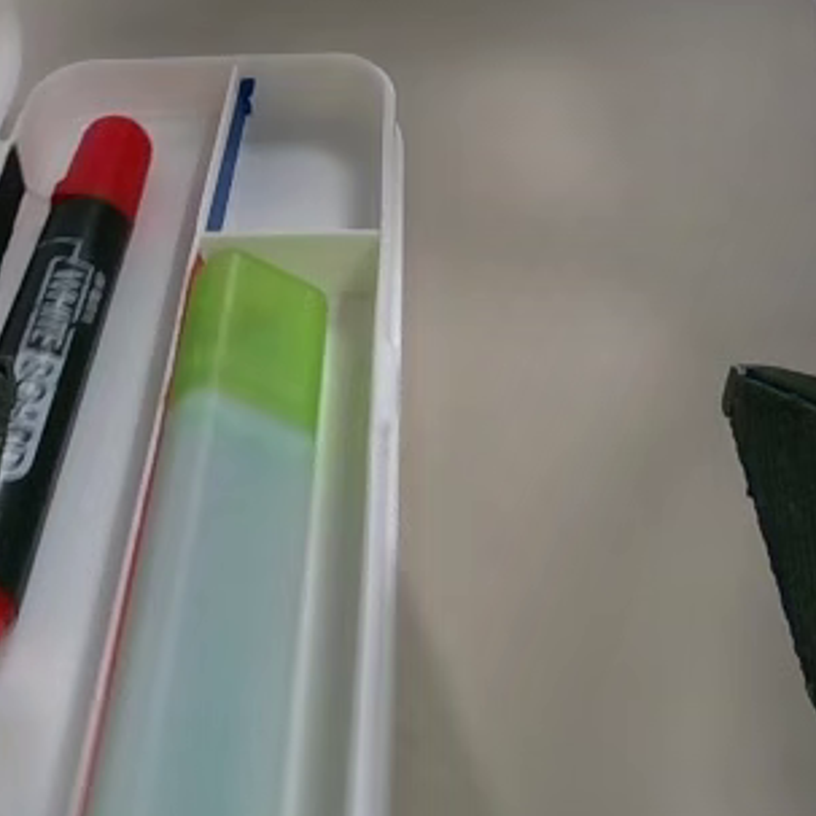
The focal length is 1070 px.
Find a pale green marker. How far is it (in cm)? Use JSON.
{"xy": [187, 790], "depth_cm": 14.8}
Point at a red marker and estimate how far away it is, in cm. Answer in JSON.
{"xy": [55, 319], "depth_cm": 20.4}
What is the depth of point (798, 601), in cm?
9.0
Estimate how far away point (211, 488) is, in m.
0.17
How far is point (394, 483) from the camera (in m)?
0.19
